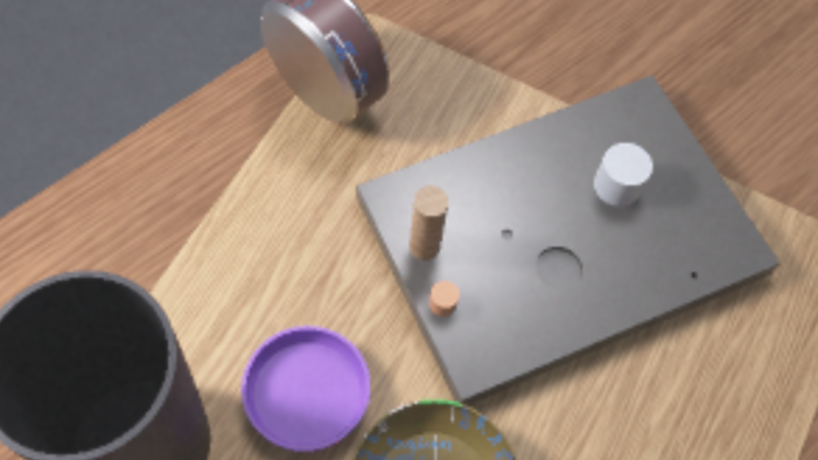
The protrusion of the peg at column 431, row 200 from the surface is 5.4 cm.
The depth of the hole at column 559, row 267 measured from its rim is 0.5 cm.
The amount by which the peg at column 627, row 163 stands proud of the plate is 2.5 cm.
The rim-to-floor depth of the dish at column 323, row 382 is 1.2 cm.
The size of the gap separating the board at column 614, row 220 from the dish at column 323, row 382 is 3.8 cm.
